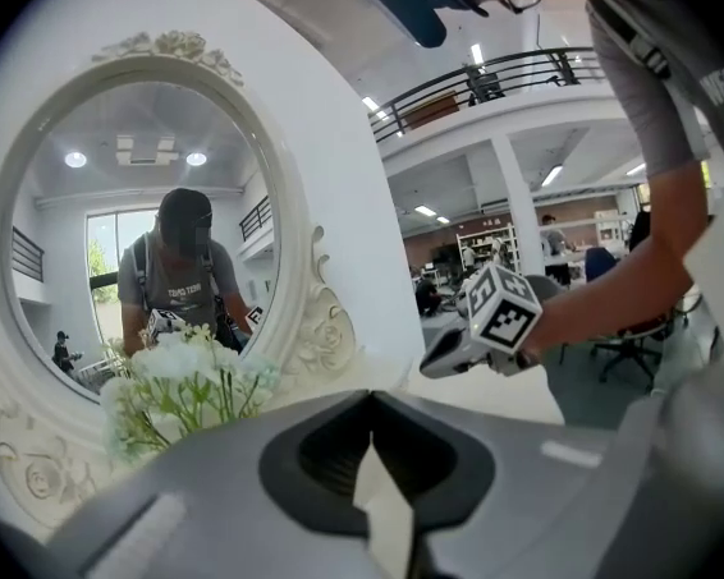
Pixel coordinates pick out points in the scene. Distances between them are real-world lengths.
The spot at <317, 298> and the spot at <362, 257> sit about 25.1 cm from each other.
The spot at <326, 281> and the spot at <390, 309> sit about 35.0 cm from each other.
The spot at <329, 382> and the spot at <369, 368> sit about 9.3 cm from each other.
